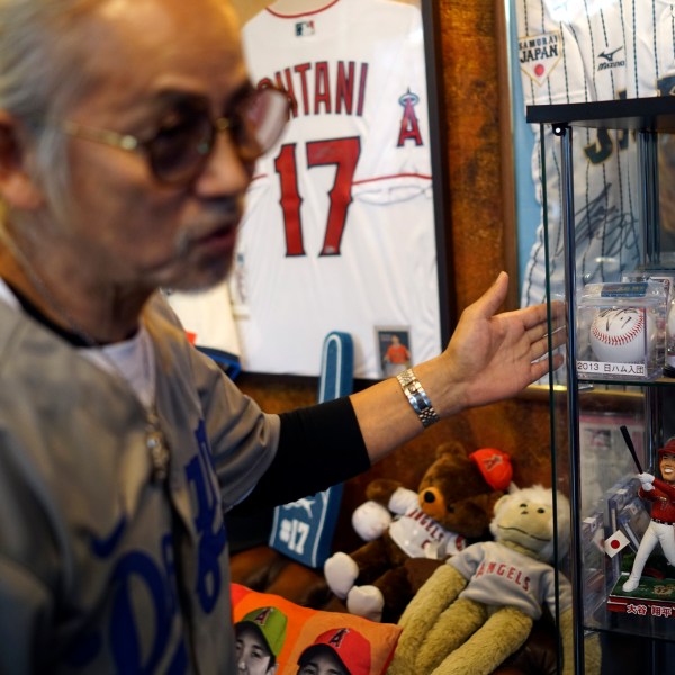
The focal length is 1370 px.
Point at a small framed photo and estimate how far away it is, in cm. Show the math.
Position in the image: (394, 349)
Opposite edges: (393, 326), (395, 375)
Apparent size = sqrt((395 - 393)^2 + (375 - 326)^2) = 49 px
Physical size: about 7.7 cm
Distance = focal length * physical size / apparent size = 1370 * 7.7 / 49 = 215.3 cm
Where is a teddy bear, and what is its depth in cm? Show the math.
Position in the image: (416, 527)
Opposite edges: (342, 599), (500, 450)
Apparent size = sqrt((500 - 342)^2 + (599 - 450)^2) = 217 px
Physical size: about 32.5 cm
Distance = focal length * physical size / apparent size = 1370 * 32.5 / 217 = 205.2 cm
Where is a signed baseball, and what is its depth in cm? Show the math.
Position in the image: (621, 335)
Opposite edges: (591, 341), (653, 330)
Apparent size = sqrt((653 - 591)^2 + (341 - 330)^2) = 63 px
Physical size: about 7.2 cm
Distance = focal length * physical size / apparent size = 1370 * 7.2 / 63 = 156.6 cm
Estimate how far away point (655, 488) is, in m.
1.57
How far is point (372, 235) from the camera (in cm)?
215.8
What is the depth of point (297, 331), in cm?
229.7
